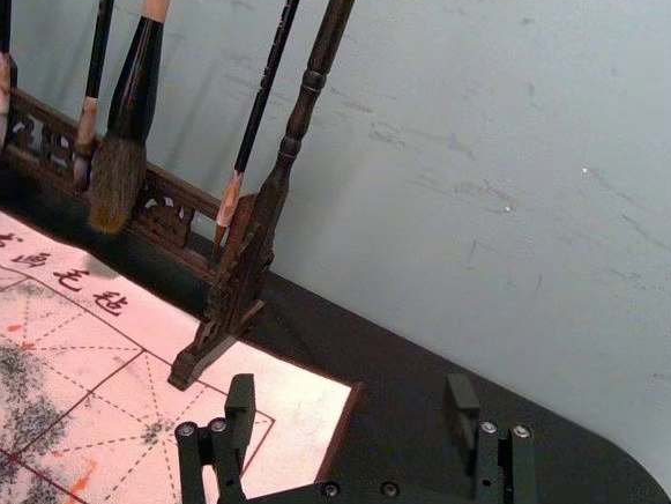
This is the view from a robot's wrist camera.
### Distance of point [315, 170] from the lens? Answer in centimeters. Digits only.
39.9

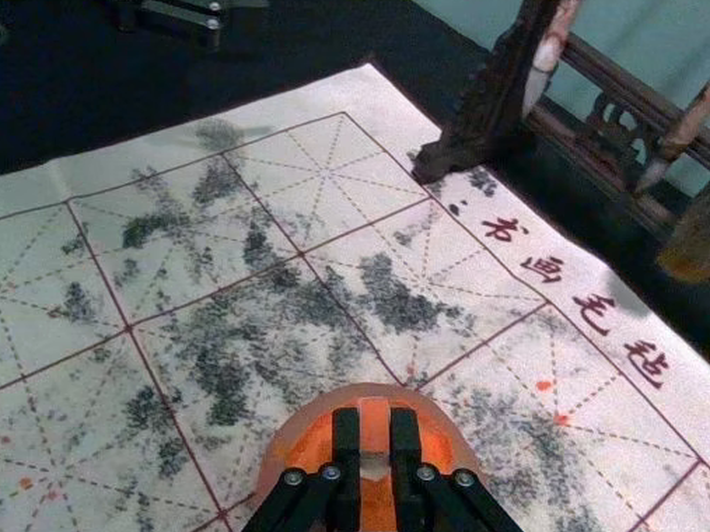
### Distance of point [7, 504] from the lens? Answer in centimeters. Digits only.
21.5

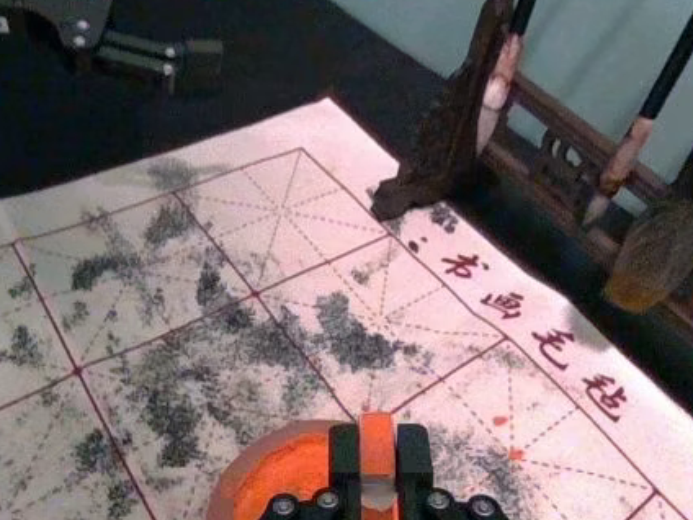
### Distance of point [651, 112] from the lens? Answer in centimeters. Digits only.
27.0

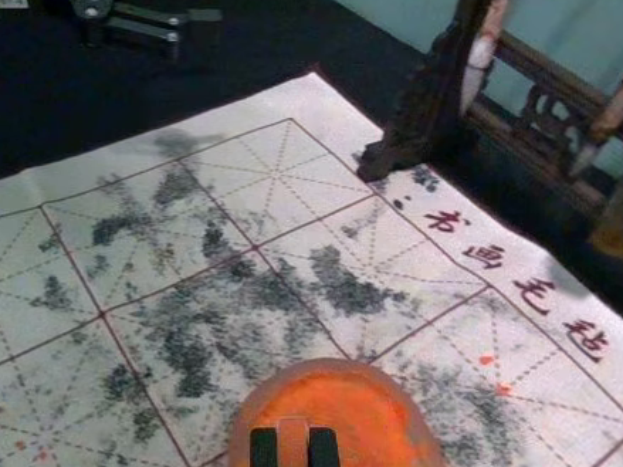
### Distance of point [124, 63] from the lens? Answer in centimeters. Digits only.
46.1

